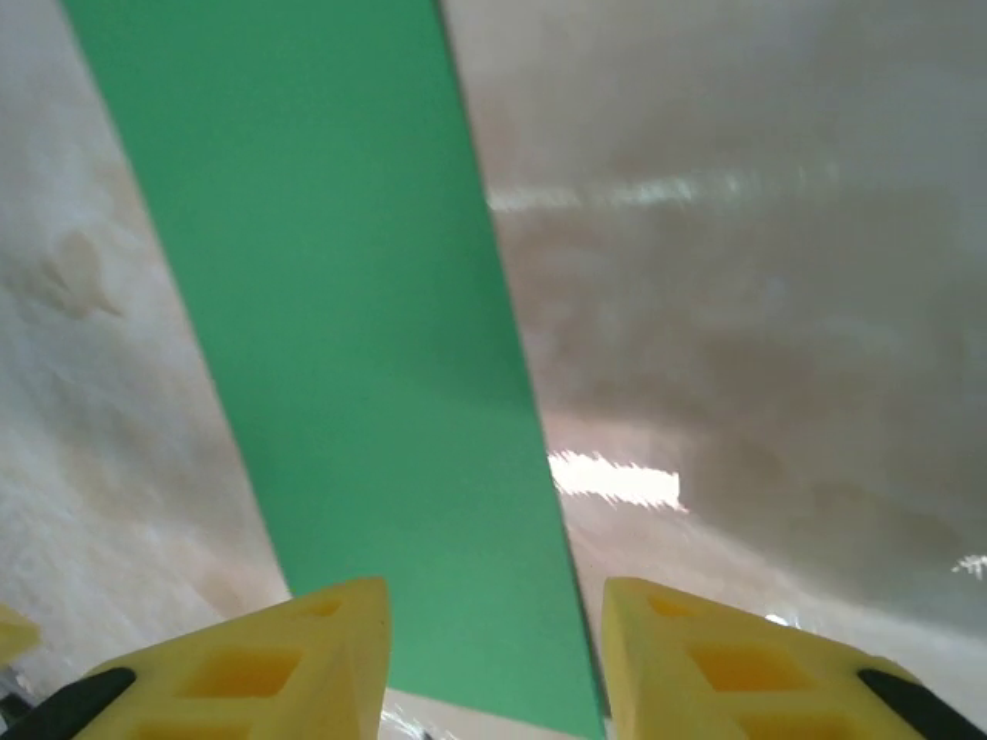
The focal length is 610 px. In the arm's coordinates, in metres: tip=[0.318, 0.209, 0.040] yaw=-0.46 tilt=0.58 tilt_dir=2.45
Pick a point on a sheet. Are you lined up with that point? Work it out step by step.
Sheet: pixel (347, 341)
Spot straight below the gripper: (577, 519)
Offset right in the picture ≈ -0.055 m
Offset up in the picture ≈ 0.028 m
Picture right, in the arm's axes = (cos(yaw), sin(yaw)) = (cos(-0.46), sin(-0.46)) = (0.896, -0.444)
Picture up, in the arm's axes = (-sin(yaw), cos(yaw)) = (0.444, 0.896)
Move = offset right × picture right + offset up × picture up = -0.055 × (0.896, -0.444) + 0.028 × (0.444, 0.896) = (-0.037, 0.050) m
Goal = tip + move = (0.318, 0.209) + (-0.037, 0.050) = (0.281, 0.259) m
Distance to move = √((-0.037)² + 0.050²) = 0.062 m
Lined up (within 0.02 m)? 0.062 ≥ 0.02, so no
